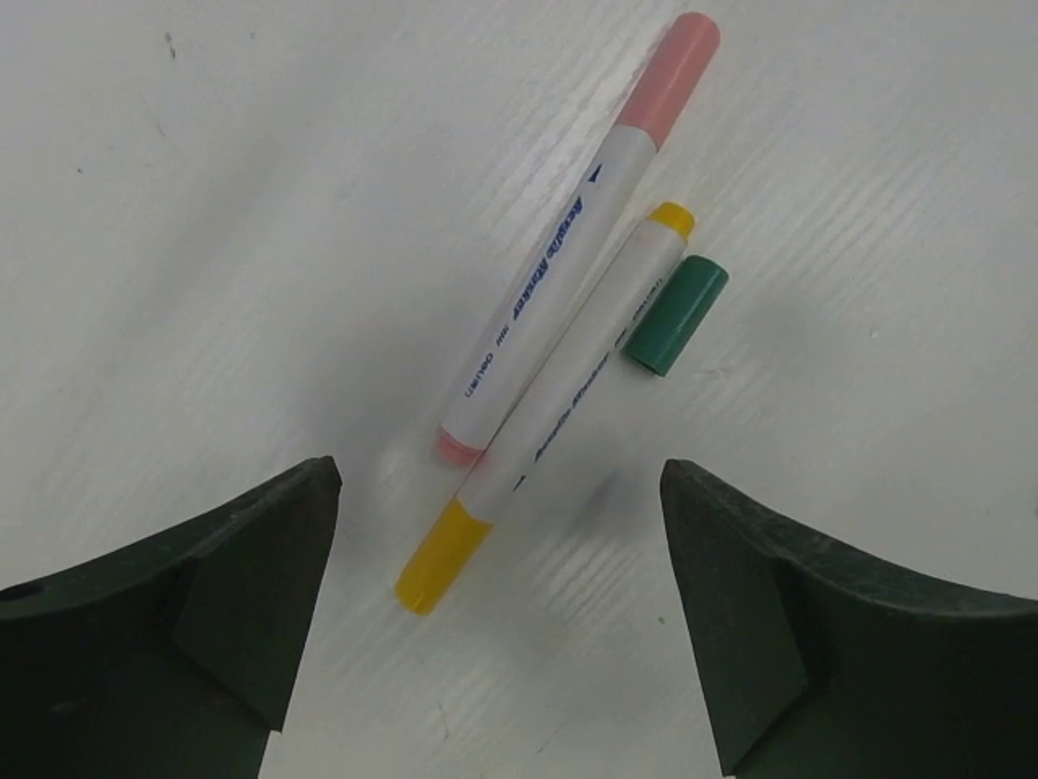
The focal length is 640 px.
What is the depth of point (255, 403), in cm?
16.0
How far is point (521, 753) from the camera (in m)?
0.184
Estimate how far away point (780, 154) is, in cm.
16.0
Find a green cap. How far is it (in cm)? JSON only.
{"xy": [698, 283], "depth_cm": 15.7}
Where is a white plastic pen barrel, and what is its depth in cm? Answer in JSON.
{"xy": [639, 271], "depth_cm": 15.8}
